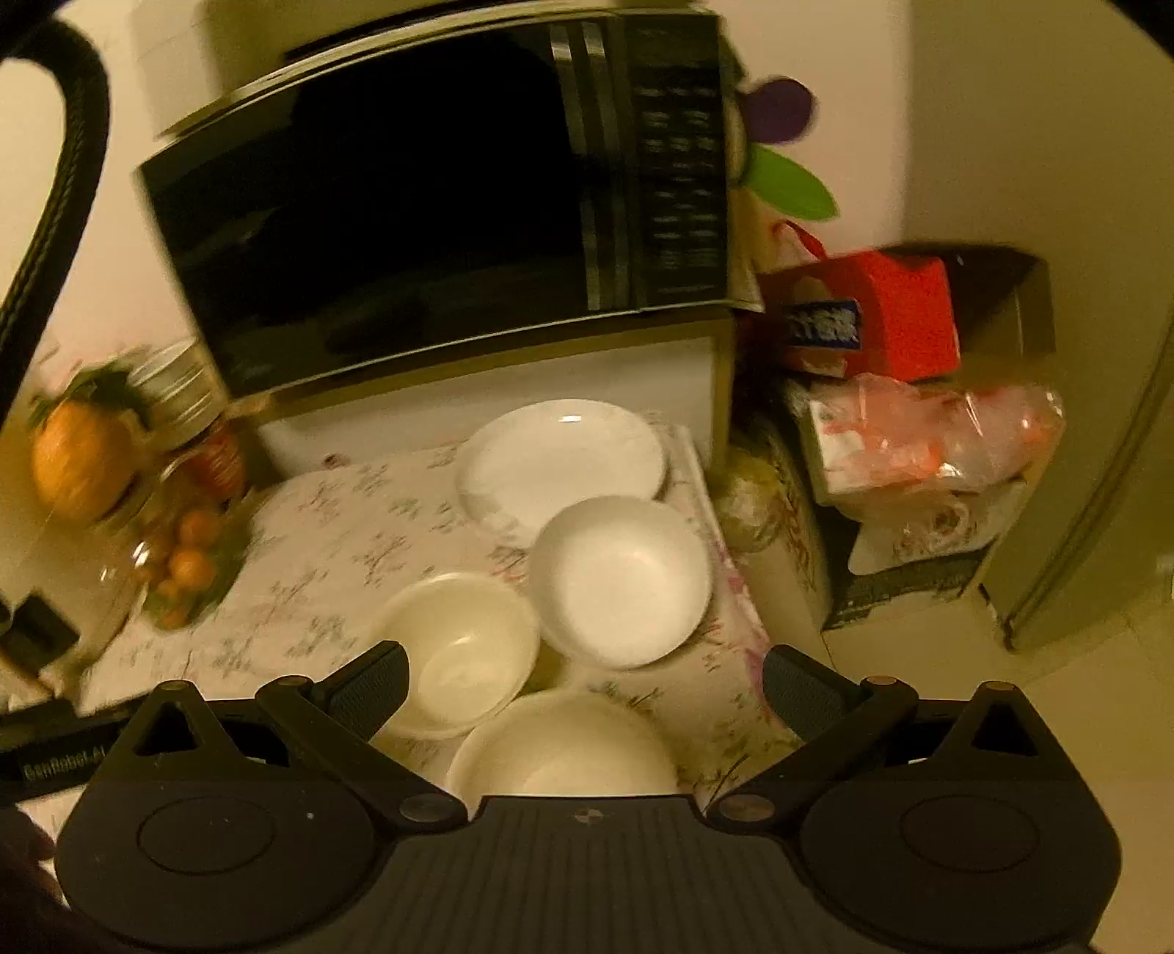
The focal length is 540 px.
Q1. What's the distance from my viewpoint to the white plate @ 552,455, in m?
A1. 0.470 m

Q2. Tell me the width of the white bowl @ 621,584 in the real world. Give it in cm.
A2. 10.8 cm

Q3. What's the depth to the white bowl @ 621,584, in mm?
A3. 352 mm

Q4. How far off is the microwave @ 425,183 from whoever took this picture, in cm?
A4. 29.7 cm

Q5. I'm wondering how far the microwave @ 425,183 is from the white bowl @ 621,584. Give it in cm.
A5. 29.8 cm

